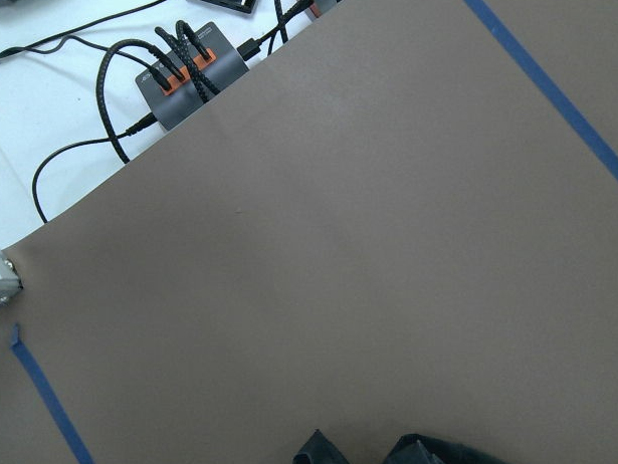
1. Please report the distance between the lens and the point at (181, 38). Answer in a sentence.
In this image, the depth of the point at (181, 38) is roughly 0.385 meters.
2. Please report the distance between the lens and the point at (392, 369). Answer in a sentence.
In this image, the depth of the point at (392, 369) is roughly 0.297 meters.
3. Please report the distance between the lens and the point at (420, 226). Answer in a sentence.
In this image, the depth of the point at (420, 226) is roughly 0.306 meters.
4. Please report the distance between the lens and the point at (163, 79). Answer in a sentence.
In this image, the depth of the point at (163, 79) is roughly 0.394 meters.
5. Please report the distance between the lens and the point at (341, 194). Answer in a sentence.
In this image, the depth of the point at (341, 194) is roughly 0.314 meters.
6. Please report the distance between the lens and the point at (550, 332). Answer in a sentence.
In this image, the depth of the point at (550, 332) is roughly 0.289 meters.
